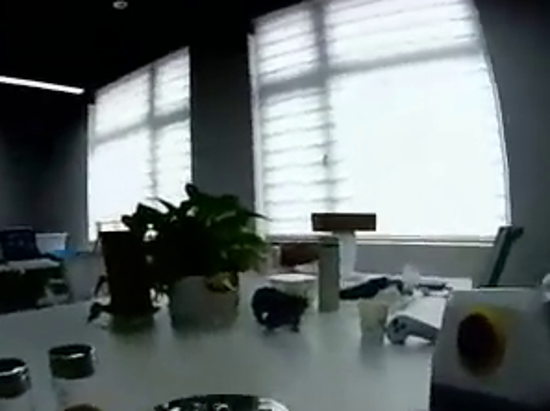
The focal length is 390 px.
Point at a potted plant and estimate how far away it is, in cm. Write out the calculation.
Pixel: (202, 241)
Opposite edges: (182, 202), (236, 313)
Span in pixels = sqrt((236 - 182)**2 + (313 - 202)**2) = 123 px
Actual span ~ 32.4 cm
Depth = focal length * actual span / span in pixels = 390 * 32.4 / 123 = 102.7 cm
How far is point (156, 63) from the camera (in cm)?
338.4
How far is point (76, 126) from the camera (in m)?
4.328
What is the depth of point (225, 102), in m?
2.863
